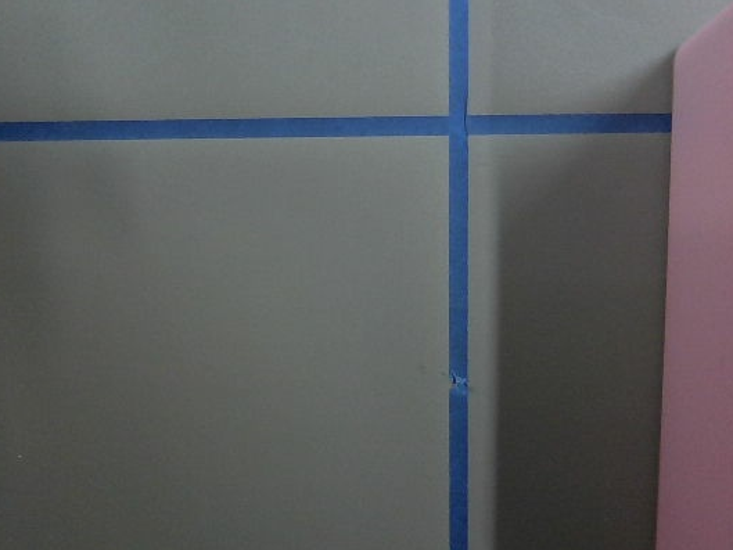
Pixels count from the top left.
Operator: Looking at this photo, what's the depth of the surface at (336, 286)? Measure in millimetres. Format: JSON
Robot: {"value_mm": 338}
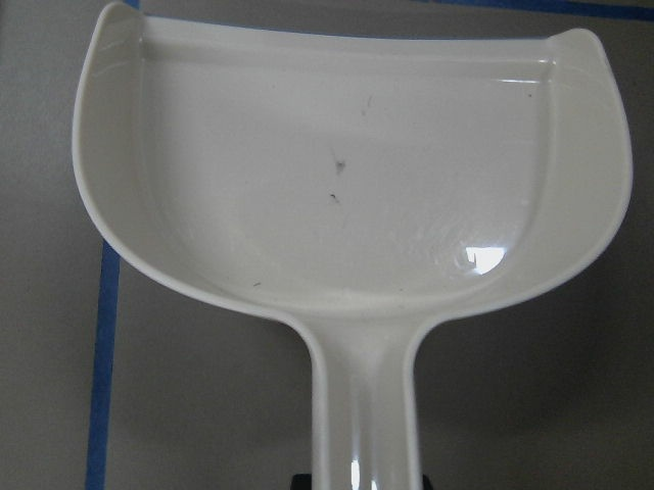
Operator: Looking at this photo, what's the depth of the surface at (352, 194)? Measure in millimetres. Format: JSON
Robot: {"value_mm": 238}
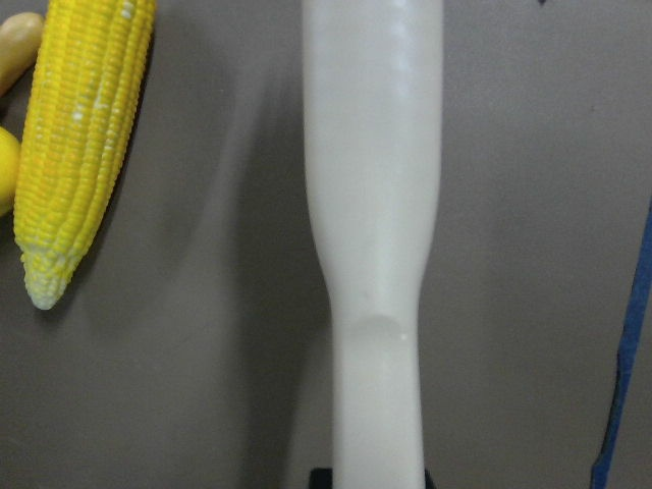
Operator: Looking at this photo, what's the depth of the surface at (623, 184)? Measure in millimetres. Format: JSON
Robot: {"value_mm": 243}
